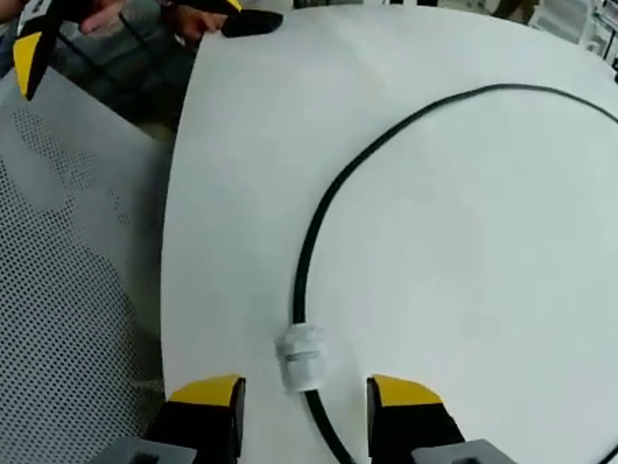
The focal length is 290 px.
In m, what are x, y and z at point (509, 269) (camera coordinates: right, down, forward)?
(0.131, 0.023, 0.153)

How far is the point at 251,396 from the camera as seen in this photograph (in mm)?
130

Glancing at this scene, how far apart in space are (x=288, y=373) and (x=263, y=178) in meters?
0.13

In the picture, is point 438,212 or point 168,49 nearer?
point 438,212

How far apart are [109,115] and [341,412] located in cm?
30.4

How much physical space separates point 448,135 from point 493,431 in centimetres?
22.0

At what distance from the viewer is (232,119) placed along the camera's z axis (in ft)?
0.80

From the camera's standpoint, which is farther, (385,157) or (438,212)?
(385,157)

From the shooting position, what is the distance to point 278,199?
0.629ft

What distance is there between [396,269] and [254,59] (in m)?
0.30

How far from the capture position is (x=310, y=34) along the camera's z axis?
338 millimetres

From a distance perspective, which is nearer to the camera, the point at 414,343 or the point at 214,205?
the point at 414,343

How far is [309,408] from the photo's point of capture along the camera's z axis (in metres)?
0.13

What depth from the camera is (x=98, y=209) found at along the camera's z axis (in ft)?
0.60

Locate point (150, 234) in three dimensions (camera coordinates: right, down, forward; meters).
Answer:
(-0.134, 0.001, 0.218)

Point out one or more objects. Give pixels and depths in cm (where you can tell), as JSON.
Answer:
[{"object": "cable", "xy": [314, 229]}, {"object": "gland", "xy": [302, 360], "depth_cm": 12.8}]

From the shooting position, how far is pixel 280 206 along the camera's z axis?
0.19 m

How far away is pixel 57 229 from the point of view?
147mm
